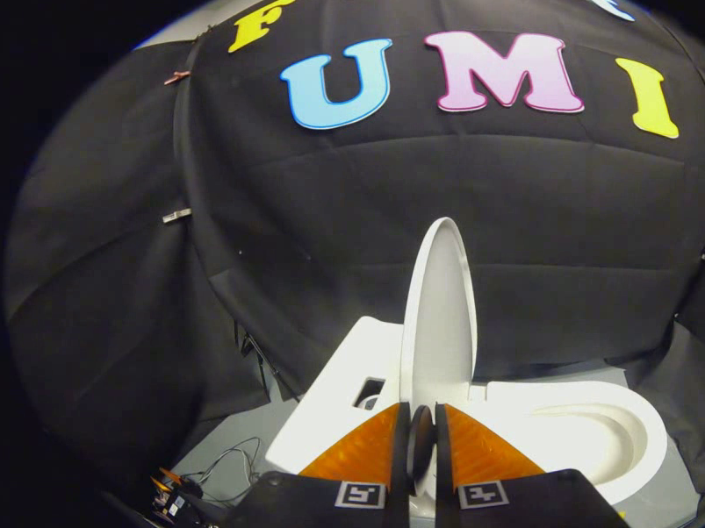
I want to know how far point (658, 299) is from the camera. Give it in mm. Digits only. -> 516
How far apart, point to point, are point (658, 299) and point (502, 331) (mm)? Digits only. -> 627
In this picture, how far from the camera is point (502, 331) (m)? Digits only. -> 0.84
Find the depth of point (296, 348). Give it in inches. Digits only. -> 49
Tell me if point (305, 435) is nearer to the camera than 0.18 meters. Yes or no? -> No
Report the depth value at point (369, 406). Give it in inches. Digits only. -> 15
